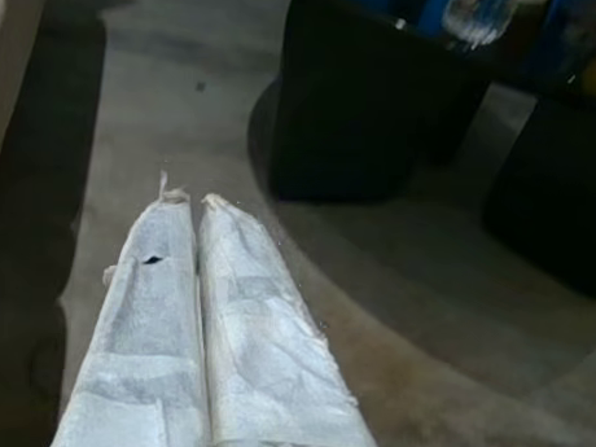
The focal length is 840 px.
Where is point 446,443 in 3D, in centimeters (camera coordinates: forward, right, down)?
(107.9, 17.4, 27.2)

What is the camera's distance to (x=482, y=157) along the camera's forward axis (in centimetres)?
165.3

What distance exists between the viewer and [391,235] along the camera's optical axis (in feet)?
4.611

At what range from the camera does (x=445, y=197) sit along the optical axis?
60.24 inches

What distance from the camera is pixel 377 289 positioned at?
1.286 meters

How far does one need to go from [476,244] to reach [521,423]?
37.5cm

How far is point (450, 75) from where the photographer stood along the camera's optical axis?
1288mm

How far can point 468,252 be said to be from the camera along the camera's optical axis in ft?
4.675

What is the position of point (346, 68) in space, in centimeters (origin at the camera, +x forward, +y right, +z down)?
(123.3, 5.9, -21.6)

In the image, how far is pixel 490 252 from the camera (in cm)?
144.4

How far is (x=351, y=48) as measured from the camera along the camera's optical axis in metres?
1.211

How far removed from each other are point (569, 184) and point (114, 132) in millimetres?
710

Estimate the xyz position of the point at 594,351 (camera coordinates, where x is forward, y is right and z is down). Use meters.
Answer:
(1.316, 0.411, 0.187)

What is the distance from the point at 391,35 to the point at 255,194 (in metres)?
0.503

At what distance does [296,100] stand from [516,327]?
1.504ft

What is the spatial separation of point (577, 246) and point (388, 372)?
417 millimetres

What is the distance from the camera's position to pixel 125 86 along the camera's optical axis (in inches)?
61.07
